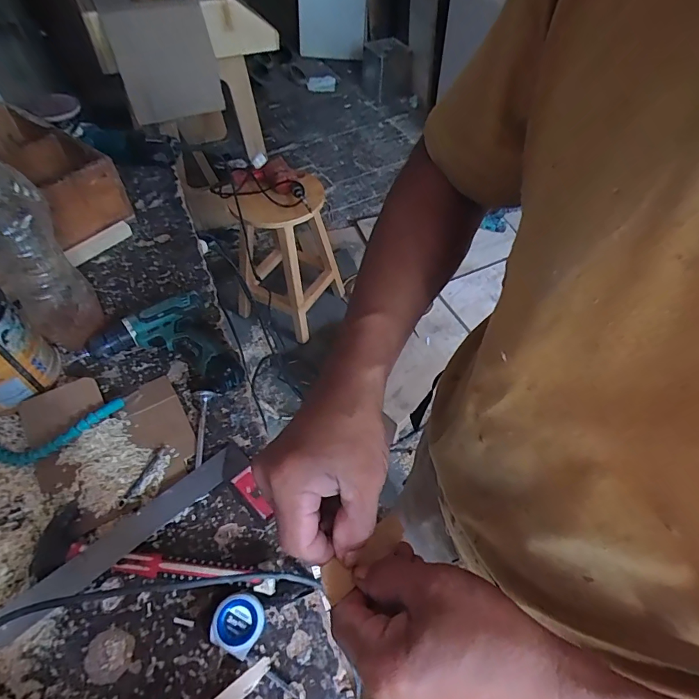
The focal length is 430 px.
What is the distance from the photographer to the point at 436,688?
0.617ft

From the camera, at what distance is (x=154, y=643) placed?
1.528ft

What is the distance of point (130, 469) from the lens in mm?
565

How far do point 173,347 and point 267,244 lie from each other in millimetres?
1489

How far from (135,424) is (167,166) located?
0.670 meters

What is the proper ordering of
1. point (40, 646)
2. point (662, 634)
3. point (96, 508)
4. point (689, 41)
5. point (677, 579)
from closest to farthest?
point (689, 41)
point (677, 579)
point (662, 634)
point (40, 646)
point (96, 508)

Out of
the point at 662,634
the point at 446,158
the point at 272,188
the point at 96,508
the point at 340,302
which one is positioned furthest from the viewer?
the point at 340,302

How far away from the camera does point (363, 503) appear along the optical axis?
242 mm

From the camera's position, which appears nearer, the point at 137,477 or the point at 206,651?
the point at 206,651

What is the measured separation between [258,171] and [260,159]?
6.4cm

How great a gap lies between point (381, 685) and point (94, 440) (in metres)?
0.539

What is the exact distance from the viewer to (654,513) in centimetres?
18.5

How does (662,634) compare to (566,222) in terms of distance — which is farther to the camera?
(662,634)

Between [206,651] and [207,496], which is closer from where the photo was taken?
[206,651]

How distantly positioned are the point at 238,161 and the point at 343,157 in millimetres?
619

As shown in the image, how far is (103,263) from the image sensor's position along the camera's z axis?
0.816 m

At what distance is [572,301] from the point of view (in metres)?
0.189

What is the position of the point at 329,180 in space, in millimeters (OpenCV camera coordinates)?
(-113, -933, 2357)

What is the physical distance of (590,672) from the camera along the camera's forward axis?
7.34 inches

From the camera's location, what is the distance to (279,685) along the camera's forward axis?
17.74 inches

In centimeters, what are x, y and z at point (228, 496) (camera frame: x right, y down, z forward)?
(-15.8, 19.3, 56.0)

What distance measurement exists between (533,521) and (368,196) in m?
2.175

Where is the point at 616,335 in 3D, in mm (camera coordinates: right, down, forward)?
(111, -6, 178)
